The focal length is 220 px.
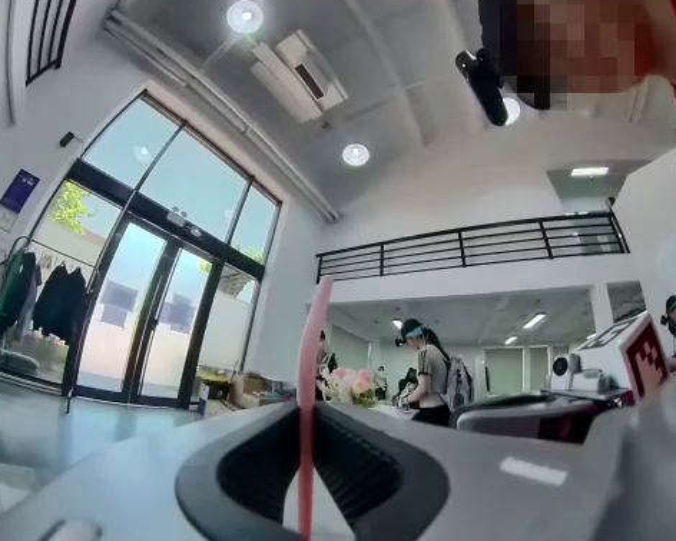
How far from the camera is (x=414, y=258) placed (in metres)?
4.110

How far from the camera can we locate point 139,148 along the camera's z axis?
7.064 feet

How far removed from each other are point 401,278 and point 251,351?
3.014 m

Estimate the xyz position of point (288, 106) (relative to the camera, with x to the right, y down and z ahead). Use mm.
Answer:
(-781, -2950, 3373)

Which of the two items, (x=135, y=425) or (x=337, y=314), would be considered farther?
(x=337, y=314)

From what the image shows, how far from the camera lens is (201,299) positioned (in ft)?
9.336

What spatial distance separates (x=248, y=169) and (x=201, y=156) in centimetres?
97.0

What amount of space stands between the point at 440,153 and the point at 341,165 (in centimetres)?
237.5

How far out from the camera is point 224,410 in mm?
2152

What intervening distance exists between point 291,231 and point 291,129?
7.628 feet

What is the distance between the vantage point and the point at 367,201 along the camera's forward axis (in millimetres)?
5278

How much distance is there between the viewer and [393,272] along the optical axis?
4.230 m

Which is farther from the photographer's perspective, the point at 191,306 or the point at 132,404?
the point at 191,306

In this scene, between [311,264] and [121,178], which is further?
[311,264]

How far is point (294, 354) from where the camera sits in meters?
4.101

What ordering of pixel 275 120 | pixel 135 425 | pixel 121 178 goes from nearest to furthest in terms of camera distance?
pixel 135 425 < pixel 121 178 < pixel 275 120

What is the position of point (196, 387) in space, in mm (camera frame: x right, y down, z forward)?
(-2094, 1733, 2527)

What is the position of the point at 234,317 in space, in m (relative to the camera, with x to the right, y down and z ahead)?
(-1.766, 0.777, 3.355)

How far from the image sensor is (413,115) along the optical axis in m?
4.133

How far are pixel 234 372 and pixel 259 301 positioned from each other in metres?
1.363

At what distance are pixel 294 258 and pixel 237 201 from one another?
162.9cm

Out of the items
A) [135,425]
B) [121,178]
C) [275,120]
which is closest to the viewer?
[135,425]

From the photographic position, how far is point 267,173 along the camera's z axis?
405.5 centimetres
